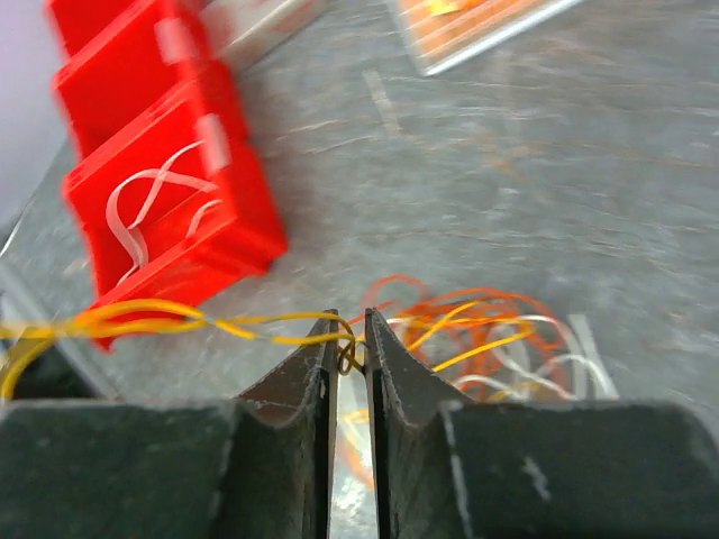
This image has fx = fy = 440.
Q: The surface at <230, 363> closer than 50 centimeters to the lens?
A: Yes
B: No
A: A
Q: Give me the depth of the surface at <679, 154>.
A: 15.2 centimeters
B: 23.5 centimeters
A: B
Q: Of the surface at <680, 288> and the surface at <75, 246>, which has the smaller depth?
A: the surface at <75, 246>
B: the surface at <680, 288>
A: B
Q: Compare the depth of the surface at <588, 447> and the surface at <60, 202>. Which is farther?
A: the surface at <588, 447>
B: the surface at <60, 202>
A: B
